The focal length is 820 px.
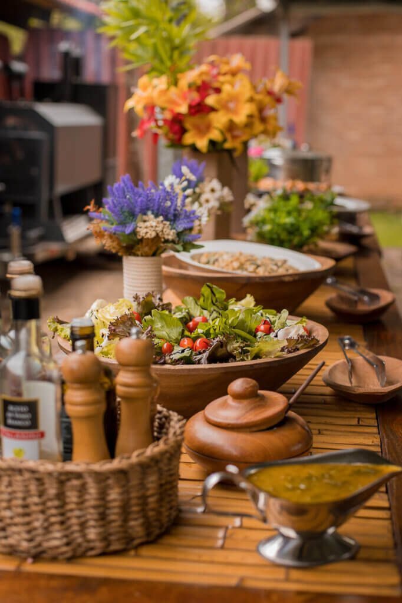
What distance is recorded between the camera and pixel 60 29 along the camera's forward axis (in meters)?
11.4

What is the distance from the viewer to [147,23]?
117 inches

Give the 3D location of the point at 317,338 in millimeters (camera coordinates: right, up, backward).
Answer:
(237, -75, -1674)

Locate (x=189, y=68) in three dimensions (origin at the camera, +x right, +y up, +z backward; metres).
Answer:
(-0.04, 0.84, -2.96)

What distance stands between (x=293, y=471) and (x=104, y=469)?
26 cm

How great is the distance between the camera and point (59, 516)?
105 cm

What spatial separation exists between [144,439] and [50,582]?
221 millimetres

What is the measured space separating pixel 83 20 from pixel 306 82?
16.3ft

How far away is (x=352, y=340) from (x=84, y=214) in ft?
24.7

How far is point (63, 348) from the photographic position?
62.3 inches

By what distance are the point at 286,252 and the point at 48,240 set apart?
501 cm

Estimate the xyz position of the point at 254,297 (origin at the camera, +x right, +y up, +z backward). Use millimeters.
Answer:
(146, 10, -2225)

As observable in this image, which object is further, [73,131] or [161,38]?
[73,131]

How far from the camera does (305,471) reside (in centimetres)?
112

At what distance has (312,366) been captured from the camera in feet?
6.73

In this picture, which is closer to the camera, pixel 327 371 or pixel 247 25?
pixel 327 371

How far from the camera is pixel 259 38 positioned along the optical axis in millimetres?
14109

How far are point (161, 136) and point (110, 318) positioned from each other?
1472 mm

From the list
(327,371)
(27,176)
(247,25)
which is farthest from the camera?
(247,25)

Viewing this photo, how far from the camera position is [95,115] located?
902 cm

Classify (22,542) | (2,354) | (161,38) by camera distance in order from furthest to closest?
(161,38)
(2,354)
(22,542)

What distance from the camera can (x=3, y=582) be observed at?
104 cm

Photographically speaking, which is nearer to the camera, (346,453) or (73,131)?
(346,453)
